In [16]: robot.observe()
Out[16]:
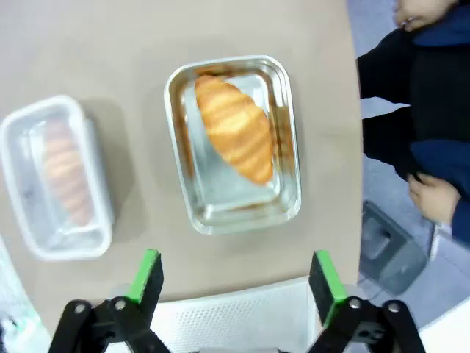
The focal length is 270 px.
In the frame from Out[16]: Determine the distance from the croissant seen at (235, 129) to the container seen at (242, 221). about 107mm
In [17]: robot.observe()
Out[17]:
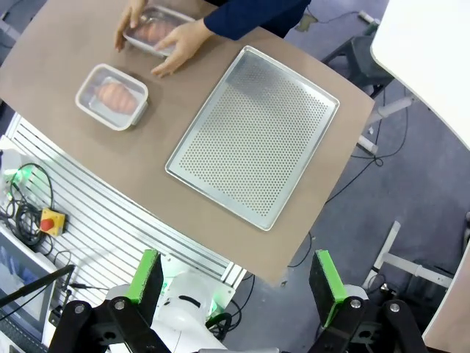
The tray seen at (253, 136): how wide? about 311mm
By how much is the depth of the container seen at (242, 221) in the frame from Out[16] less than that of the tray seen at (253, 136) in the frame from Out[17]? 364mm
